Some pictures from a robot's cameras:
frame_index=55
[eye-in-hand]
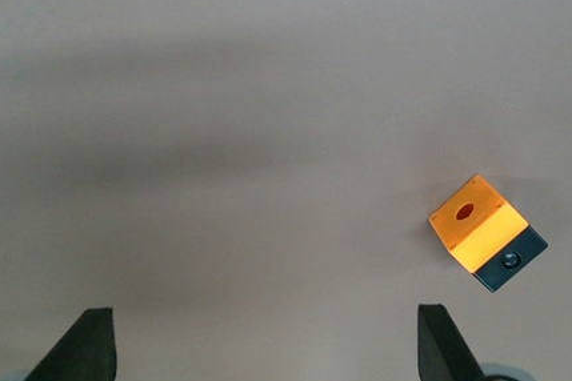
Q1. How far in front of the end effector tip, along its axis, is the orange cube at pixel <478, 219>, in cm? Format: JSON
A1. {"result_cm": 32}

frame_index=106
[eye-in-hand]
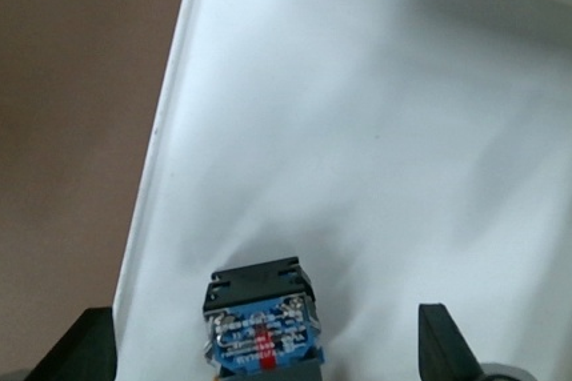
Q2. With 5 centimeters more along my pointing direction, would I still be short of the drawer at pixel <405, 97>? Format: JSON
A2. {"result": false}

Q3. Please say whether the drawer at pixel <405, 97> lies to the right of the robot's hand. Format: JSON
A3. {"result": true}

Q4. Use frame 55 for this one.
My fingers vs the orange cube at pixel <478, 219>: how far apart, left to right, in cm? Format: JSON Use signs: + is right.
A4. {"right_cm": 18}

